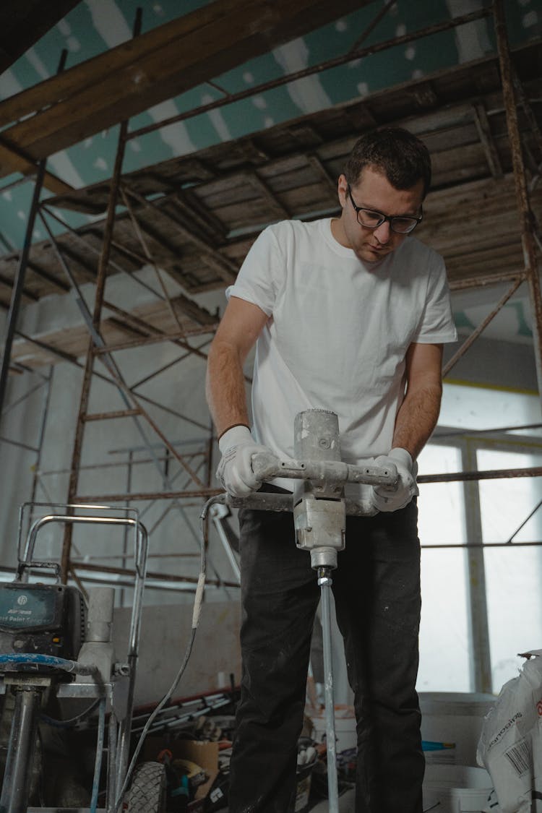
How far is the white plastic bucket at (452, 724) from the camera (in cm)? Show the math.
Opposite edges: (419, 699), (495, 699)
Physical size ~ 30.0 cm
Apparent size = 495 - 419 = 76 px
Focal length ~ 660 px
Depth = focal length * physical size / apparent size = 660 * 30.0 / 76 = 260.5 cm
